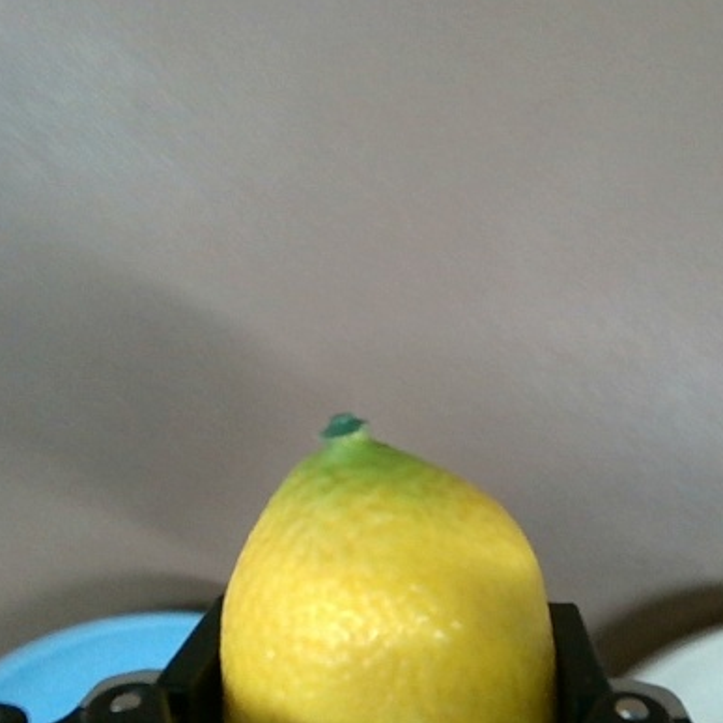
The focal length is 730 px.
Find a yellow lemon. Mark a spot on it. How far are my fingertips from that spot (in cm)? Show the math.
Where the fingertips would meet: pixel (397, 653), depth ≈ 16.4 cm
Yellow lemon: pixel (389, 641), depth ≈ 11.0 cm
Ahead = object depth - fingertip depth = 11.0 - 16.4 = -5.4 cm
Right of the fingertips ≈ 0.2 cm
Down from the fingertips ≈ -2.2 cm
Distance = √(ahead² + right² + down²) = √((-5.4)² + 0.2² + (-2.2)²) = 5.8 cm
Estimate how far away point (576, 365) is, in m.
0.277
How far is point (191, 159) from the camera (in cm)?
24.8
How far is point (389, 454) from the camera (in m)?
0.136
